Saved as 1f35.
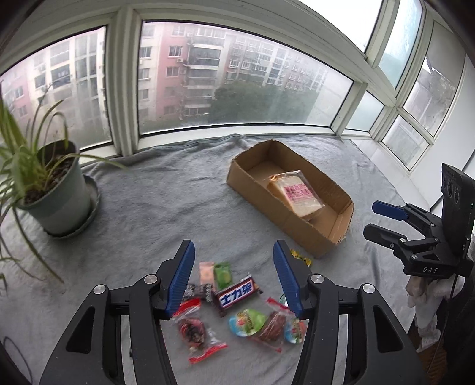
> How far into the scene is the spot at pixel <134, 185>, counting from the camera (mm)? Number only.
328
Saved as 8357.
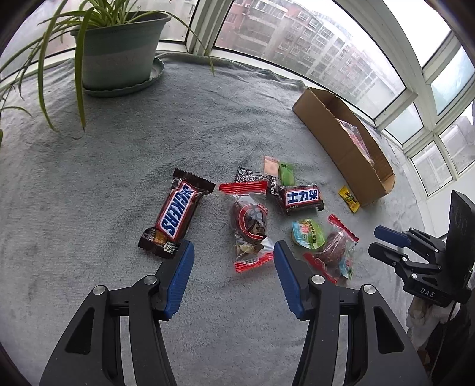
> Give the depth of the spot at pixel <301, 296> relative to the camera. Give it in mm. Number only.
67
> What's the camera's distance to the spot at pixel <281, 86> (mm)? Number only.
387
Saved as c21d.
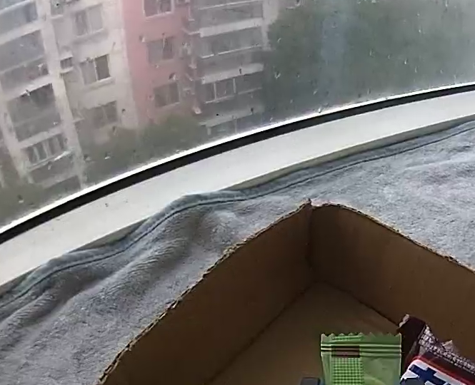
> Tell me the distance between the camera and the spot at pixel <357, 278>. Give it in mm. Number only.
249
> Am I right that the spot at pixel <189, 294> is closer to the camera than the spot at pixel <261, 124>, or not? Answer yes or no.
yes
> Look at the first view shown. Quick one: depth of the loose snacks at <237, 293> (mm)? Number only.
231
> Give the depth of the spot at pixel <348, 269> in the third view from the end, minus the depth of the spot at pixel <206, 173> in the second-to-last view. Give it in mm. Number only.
117
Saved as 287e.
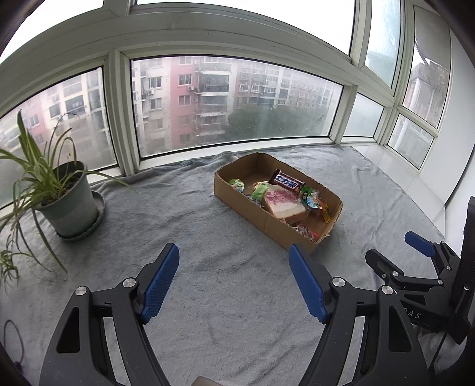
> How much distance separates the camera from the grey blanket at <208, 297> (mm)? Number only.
251
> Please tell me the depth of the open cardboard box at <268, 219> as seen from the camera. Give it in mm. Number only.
321
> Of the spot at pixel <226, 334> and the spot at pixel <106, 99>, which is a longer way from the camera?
spot at pixel <106, 99>
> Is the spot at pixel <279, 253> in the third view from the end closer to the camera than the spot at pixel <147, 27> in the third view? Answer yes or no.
yes
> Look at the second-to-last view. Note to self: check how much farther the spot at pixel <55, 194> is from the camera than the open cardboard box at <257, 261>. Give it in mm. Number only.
96
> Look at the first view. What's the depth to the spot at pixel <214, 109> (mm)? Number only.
451
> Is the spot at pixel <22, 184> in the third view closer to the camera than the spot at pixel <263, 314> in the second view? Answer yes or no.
no
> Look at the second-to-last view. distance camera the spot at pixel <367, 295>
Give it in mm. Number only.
249
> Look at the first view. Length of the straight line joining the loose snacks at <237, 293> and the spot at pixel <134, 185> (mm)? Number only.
278
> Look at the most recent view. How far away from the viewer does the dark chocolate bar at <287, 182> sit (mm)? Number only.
383
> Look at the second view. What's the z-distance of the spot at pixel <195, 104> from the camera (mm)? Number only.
240
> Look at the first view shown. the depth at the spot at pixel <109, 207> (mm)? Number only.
282
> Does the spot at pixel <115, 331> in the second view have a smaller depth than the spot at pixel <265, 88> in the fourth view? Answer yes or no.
yes
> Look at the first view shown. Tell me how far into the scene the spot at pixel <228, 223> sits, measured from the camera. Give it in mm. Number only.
326
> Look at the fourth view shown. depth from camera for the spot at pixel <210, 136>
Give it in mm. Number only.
539
